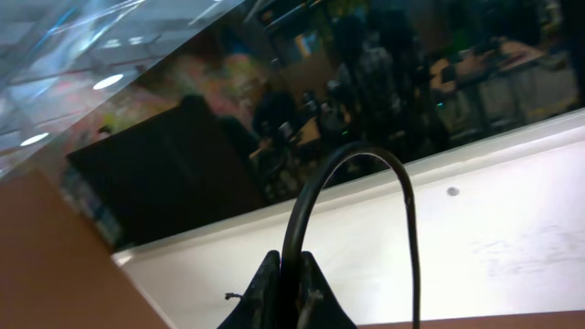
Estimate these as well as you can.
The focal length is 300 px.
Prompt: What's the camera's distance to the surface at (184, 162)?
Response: 0.904 meters.

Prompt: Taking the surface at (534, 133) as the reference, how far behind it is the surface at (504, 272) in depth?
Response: 0.100 meters.

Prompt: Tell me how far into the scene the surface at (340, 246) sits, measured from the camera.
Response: 0.700 meters.

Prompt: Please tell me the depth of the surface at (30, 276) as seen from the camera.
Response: 0.810 meters.

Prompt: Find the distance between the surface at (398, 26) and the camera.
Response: 0.604 meters.

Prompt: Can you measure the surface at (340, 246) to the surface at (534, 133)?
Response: 0.434 meters.

